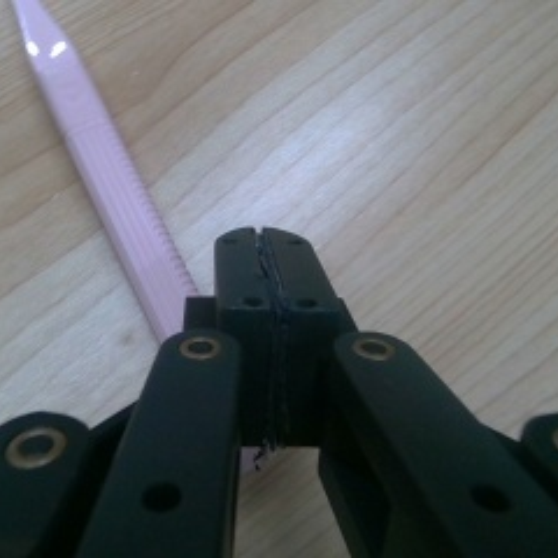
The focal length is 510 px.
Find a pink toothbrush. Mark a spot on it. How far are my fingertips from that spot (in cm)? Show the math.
Where the fingertips would meet: at (270, 288), depth: about 11.2 cm
Pink toothbrush: at (154, 268), depth: about 10.5 cm
Forward = object depth - fingertip depth = 10.5 - 11.2 = -0.7 cm
Right of the fingertips: about -2.5 cm
Down from the fingertips: about -0.4 cm
Total distance = sqrt(forward^2 + right^2 + down^2) = sqrt((-0.7)^2 + (-2.5)^2 + (-0.4)^2) = 2.6 cm
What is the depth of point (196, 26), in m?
0.138
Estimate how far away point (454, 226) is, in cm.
12.4
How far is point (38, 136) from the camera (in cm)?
12.6
